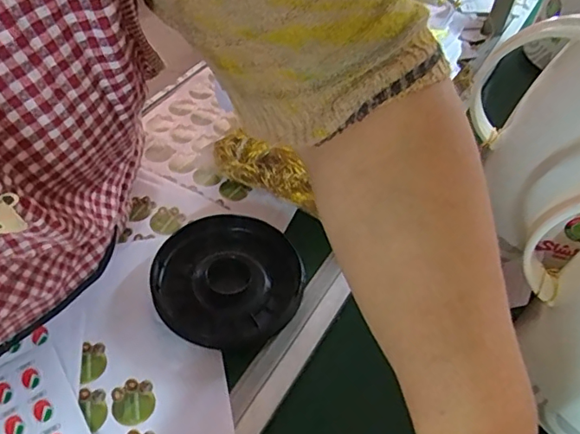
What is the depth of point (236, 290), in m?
0.471
